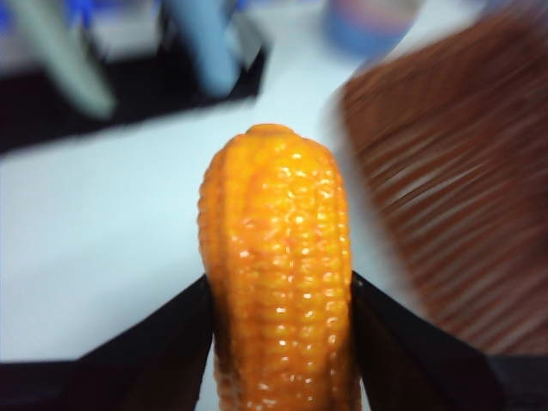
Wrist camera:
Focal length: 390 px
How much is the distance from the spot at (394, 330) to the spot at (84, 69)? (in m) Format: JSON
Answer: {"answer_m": 0.369}
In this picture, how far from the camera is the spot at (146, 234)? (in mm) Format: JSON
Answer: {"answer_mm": 375}
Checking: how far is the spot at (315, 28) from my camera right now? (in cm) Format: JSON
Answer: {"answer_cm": 64.2}
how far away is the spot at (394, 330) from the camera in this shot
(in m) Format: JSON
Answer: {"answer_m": 0.090}
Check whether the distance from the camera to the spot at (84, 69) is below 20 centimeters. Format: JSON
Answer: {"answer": false}
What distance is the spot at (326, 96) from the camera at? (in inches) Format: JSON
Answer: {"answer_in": 21.9}
